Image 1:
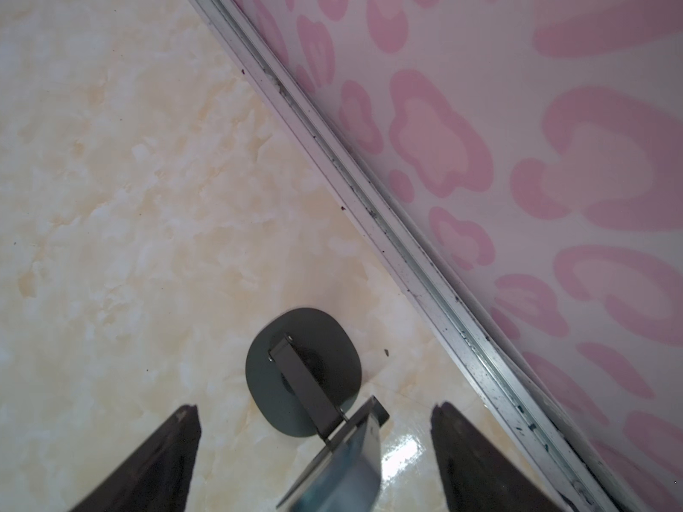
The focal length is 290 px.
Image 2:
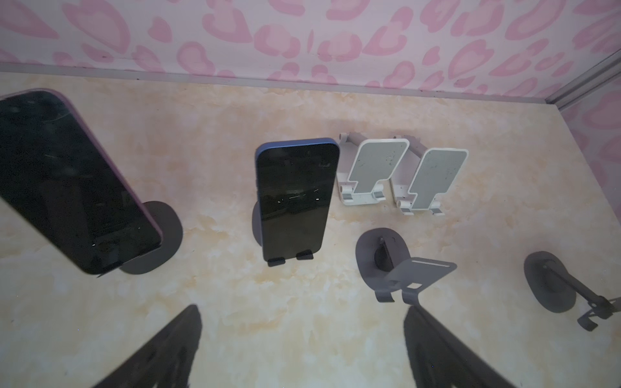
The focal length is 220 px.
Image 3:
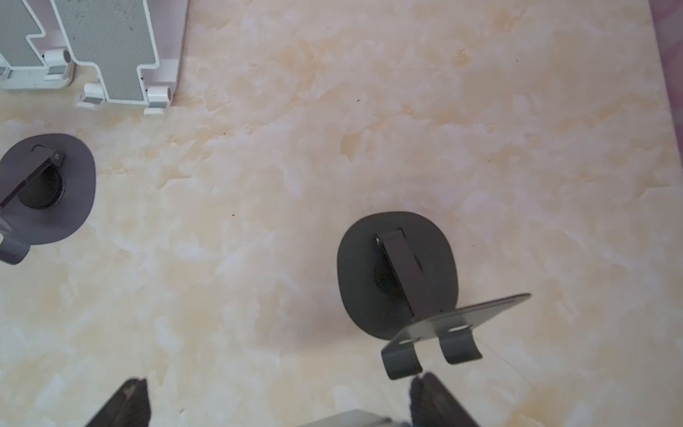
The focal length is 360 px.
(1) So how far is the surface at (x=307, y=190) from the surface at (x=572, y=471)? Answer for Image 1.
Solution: 12.4 in
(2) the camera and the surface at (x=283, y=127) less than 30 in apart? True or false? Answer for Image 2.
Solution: true
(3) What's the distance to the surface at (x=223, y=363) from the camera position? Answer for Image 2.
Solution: 9.7 in
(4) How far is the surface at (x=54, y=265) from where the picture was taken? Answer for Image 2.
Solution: 10.0 in
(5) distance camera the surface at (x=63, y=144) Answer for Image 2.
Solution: 6.4 in
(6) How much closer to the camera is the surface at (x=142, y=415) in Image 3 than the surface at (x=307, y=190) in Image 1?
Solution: 5.9 in
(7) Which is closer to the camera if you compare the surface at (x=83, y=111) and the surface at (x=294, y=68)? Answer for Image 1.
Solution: the surface at (x=83, y=111)
